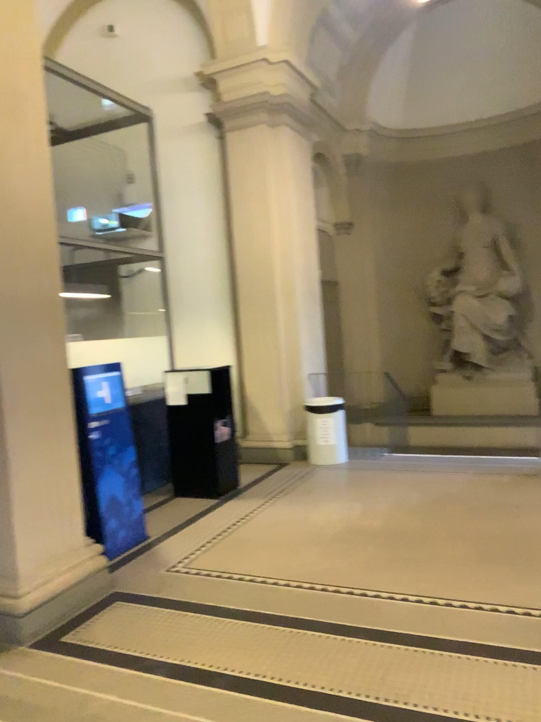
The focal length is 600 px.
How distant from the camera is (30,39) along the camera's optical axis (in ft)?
11.5

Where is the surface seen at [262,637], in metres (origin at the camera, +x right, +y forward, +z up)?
(-0.04, 3.03, -1.43)

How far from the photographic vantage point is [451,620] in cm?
309

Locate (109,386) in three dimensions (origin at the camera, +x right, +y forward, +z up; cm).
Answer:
(-117, 441, -24)

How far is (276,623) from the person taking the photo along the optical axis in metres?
3.17

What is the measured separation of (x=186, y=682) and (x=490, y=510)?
9.69ft

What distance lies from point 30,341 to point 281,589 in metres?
2.08

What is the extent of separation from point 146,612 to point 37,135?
9.18 ft

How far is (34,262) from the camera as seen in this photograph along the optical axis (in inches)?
139

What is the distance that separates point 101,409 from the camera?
434cm

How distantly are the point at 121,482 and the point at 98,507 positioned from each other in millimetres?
237

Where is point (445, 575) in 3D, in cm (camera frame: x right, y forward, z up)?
(106, 362, -134)

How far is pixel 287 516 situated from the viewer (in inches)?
194

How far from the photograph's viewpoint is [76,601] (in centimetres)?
356

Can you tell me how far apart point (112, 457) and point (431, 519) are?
8.07ft

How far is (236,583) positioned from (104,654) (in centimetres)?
95

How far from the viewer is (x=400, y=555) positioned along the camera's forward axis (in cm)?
396

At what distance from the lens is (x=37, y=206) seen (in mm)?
3506
